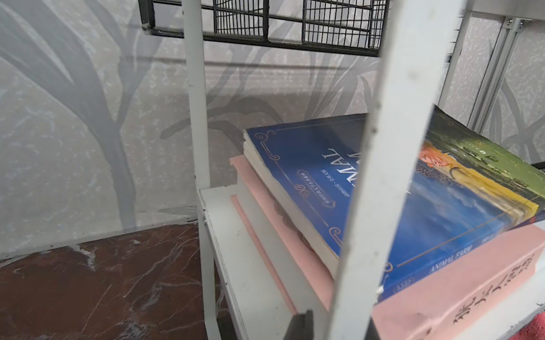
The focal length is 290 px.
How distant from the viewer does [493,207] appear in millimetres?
164

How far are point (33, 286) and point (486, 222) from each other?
485mm

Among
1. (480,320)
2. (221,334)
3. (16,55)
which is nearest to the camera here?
(480,320)

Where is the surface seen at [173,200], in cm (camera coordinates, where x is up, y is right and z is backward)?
(-4.6, -15.6, -53.1)

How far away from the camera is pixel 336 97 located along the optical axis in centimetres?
55.5

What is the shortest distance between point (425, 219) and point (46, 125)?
0.460 m

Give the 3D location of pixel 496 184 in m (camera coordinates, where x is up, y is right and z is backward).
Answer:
(-0.010, 0.160, -0.184)

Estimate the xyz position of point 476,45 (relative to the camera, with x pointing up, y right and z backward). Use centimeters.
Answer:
(28.2, 49.0, -61.9)

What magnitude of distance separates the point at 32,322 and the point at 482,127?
93.4 centimetres

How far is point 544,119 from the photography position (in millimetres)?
578

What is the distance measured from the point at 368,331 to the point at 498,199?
0.157 m

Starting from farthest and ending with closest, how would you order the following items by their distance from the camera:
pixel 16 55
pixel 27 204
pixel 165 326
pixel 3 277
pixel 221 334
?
pixel 27 204
pixel 3 277
pixel 16 55
pixel 165 326
pixel 221 334

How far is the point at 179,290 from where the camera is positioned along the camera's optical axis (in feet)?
1.320

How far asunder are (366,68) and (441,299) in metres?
0.499

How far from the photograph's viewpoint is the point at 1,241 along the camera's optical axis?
473 millimetres

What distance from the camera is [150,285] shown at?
410 millimetres

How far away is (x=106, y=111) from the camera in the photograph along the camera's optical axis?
1.451 ft

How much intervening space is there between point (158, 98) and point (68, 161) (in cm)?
13.8

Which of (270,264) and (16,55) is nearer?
(270,264)

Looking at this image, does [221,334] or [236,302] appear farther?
[221,334]

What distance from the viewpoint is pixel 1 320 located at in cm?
37.5

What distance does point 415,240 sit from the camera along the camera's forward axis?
140 millimetres

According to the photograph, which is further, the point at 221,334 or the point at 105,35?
the point at 105,35
